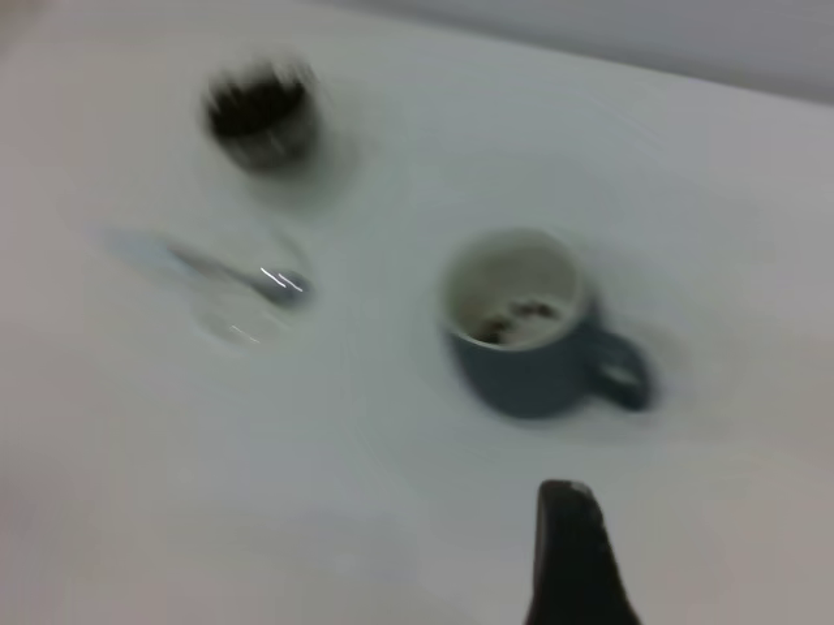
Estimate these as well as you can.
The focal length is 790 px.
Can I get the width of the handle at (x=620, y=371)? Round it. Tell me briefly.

It measures about 3 cm.

